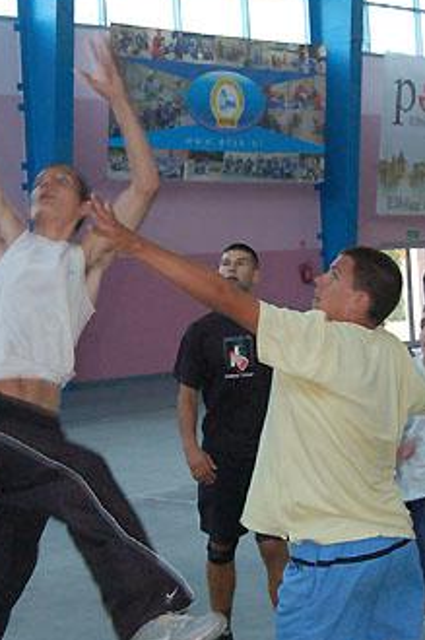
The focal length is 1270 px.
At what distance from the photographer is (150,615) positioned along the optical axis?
351 cm

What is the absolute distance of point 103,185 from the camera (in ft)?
54.5

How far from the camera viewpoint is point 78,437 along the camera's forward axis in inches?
468

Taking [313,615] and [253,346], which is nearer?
[313,615]

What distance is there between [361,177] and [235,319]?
1658 cm

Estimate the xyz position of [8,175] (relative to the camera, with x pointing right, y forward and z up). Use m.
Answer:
(-2.50, 15.45, 1.77)

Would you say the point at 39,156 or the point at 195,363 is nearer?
the point at 195,363

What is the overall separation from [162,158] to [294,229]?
9.57 ft

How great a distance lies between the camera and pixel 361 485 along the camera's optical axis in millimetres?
3591

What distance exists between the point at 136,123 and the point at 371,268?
831 millimetres

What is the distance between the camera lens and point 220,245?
17.8 meters

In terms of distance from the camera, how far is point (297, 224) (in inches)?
738

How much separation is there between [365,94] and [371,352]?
16553mm

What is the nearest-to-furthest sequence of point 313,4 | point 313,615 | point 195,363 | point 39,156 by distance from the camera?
point 313,615
point 195,363
point 39,156
point 313,4

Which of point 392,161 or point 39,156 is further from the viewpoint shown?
point 392,161

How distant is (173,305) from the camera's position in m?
17.4

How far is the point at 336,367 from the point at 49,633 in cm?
282

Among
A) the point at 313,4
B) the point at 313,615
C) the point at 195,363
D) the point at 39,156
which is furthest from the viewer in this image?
the point at 313,4

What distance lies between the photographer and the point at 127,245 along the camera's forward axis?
324 cm

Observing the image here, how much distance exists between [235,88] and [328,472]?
554 inches

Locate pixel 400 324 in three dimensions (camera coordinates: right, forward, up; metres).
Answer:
(3.24, 22.09, -0.08)

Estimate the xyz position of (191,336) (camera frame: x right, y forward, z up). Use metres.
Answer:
(-0.09, 5.52, -0.07)

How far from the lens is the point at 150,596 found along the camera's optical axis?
3.52 m
